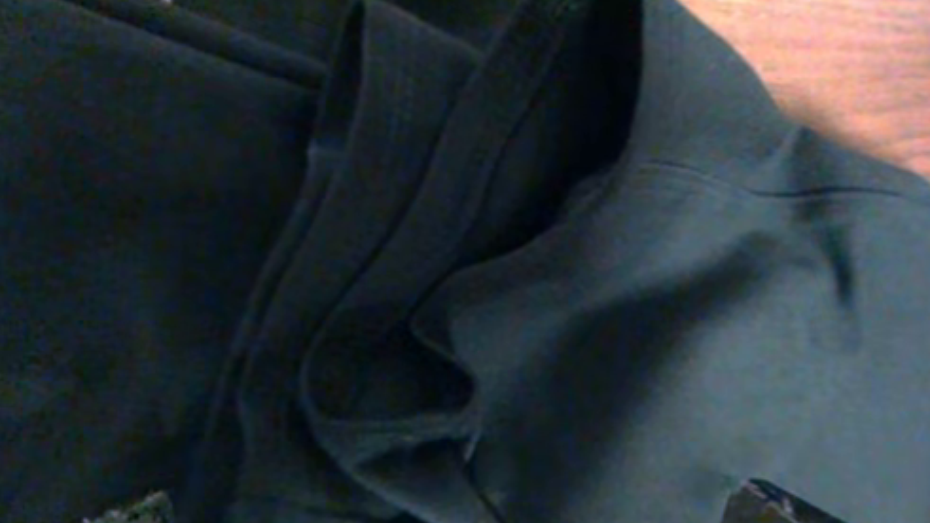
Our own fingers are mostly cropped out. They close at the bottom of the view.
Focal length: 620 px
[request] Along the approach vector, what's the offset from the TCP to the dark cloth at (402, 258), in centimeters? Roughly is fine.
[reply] ~5 centimeters
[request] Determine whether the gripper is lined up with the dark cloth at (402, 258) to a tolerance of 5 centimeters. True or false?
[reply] true
